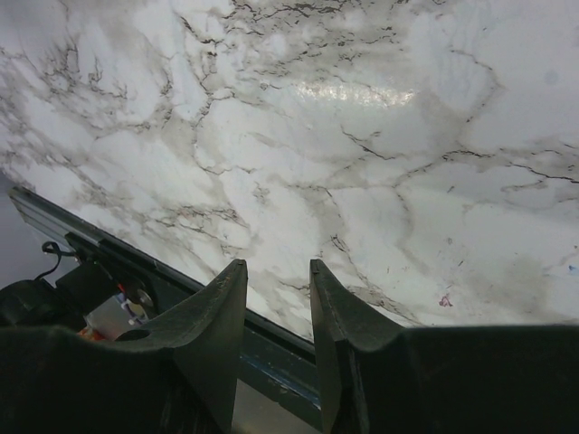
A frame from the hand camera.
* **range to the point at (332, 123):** 0.178 meters
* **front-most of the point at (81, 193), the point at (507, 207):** the point at (507, 207)
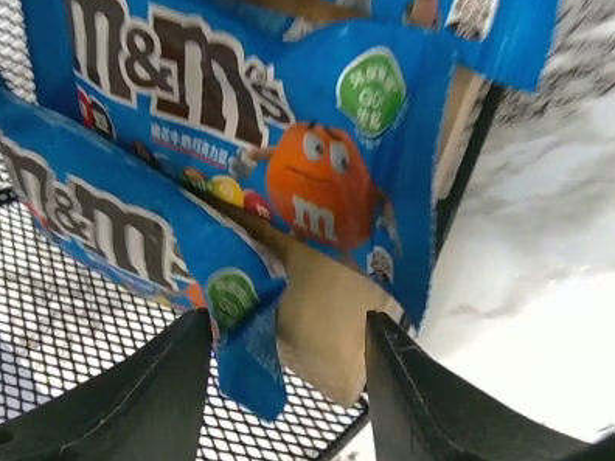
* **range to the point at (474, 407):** 0.086 meters
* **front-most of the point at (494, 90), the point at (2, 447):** the point at (2, 447)
